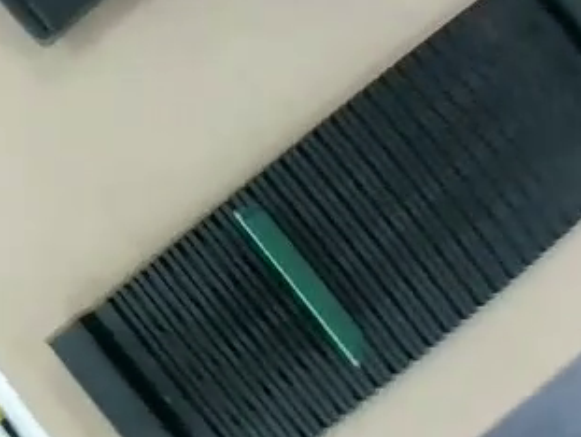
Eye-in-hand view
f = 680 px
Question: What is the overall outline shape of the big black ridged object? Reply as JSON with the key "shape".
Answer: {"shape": "rectangular"}

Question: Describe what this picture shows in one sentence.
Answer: A thin green board stands in one of the slots of a long black ridged rack on a beige surface.

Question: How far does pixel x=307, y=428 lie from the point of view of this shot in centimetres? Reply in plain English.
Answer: 46.5cm.

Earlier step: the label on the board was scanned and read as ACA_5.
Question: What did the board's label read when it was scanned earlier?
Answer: The label read ACA_5.

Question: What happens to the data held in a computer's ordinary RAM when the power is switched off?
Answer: It is lost, because ordinary RAM needs power to keep its data.

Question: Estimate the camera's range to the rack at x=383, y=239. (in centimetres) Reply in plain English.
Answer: Roughly 47.5cm.

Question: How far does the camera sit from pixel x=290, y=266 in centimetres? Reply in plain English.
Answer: Close to 45.1cm.

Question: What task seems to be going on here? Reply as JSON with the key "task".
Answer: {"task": "placing a board into a slotted rack or taking it out"}

